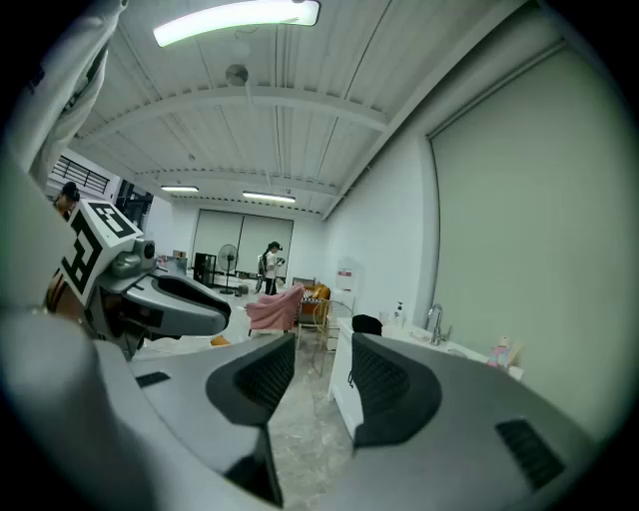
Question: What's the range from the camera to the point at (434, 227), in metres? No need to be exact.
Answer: about 1.02 meters

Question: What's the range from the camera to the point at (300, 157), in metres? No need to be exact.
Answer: about 2.23 meters

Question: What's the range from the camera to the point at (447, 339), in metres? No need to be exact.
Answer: about 0.64 meters

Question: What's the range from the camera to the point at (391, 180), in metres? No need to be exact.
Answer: about 1.48 meters

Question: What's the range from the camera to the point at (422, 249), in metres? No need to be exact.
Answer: about 1.00 meters

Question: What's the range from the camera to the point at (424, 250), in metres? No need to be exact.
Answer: about 1.00 meters

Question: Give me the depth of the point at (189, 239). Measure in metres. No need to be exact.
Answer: about 3.90 meters

